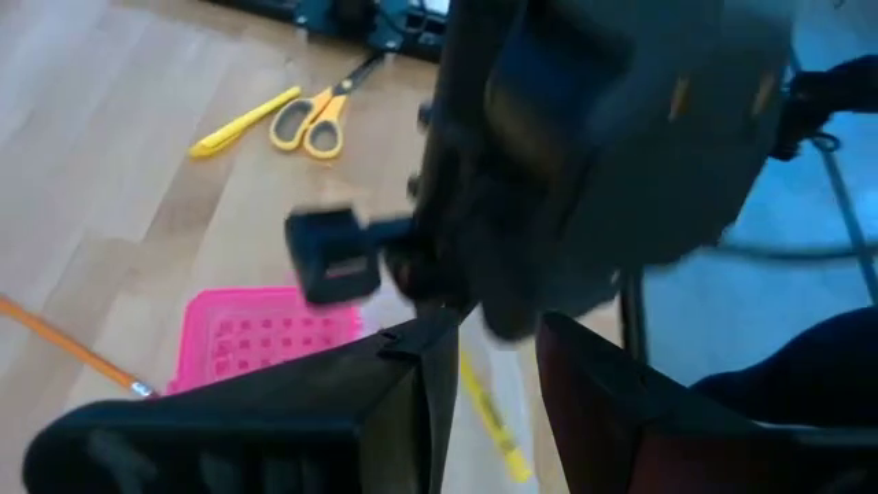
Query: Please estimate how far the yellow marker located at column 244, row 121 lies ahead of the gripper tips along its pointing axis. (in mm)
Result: 379
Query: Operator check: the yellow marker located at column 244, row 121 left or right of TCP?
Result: left
